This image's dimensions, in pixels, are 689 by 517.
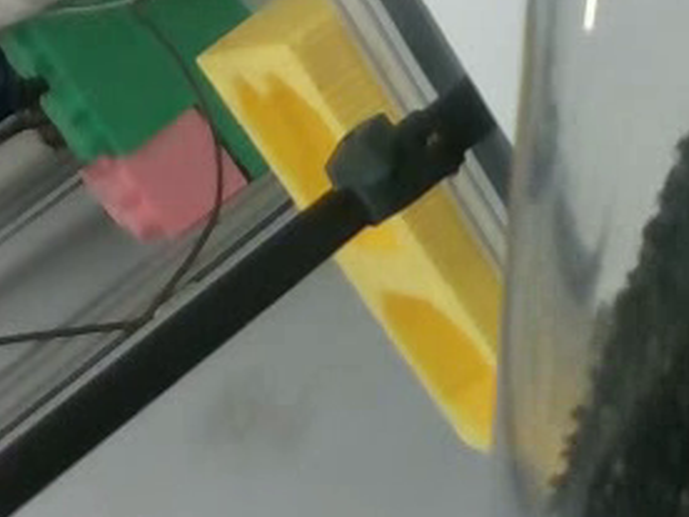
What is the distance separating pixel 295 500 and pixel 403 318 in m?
0.672

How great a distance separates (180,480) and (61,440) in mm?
1173

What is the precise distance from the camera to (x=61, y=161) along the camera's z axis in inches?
151.82

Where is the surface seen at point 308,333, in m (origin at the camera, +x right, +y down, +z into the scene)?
(-0.045, 0.093, 1.880)

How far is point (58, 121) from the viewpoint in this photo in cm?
243.8

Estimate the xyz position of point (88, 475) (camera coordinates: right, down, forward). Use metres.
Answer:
(-0.316, 0.270, 1.888)

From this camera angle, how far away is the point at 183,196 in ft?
7.887

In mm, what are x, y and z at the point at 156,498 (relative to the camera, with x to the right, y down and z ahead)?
(-215, 274, 1727)

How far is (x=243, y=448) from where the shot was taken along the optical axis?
1.709 m

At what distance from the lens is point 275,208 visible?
8.313ft

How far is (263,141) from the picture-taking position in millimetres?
880

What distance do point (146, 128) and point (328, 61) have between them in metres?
1.638

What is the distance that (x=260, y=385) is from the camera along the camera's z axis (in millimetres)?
1824

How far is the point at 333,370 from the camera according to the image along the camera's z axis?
1.748 metres

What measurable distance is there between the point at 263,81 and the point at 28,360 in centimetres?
193.5

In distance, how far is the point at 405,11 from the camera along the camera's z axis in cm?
71.2

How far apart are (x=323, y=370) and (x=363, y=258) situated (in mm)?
896
